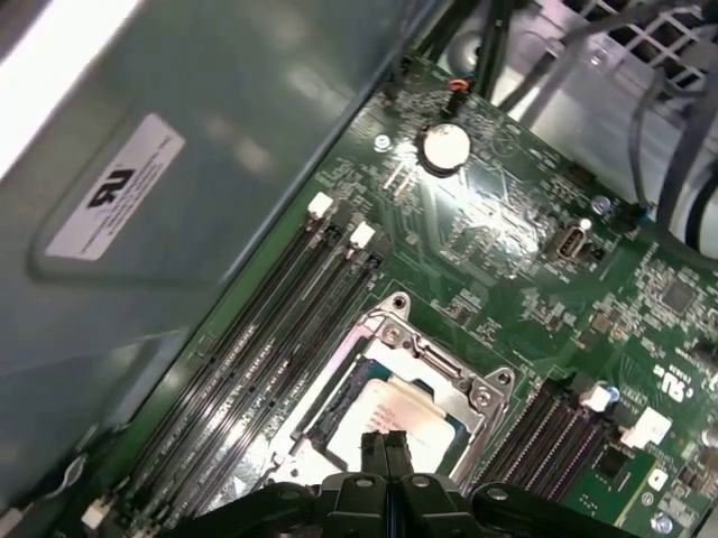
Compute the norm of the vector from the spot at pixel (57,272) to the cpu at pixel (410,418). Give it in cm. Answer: around 14.0 cm
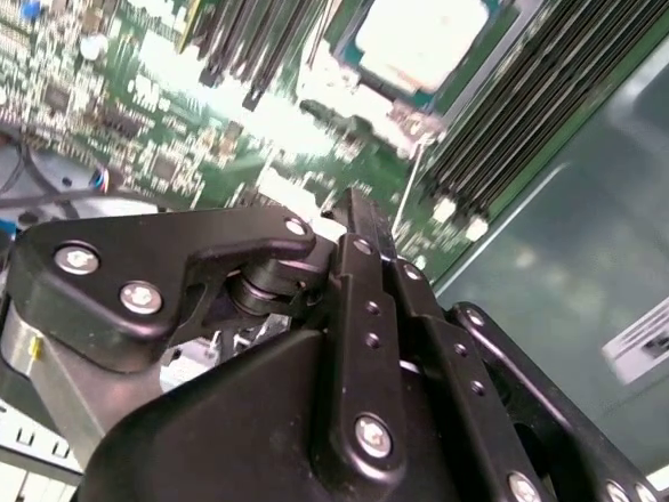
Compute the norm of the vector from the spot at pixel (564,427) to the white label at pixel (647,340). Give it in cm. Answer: around 6.7 cm
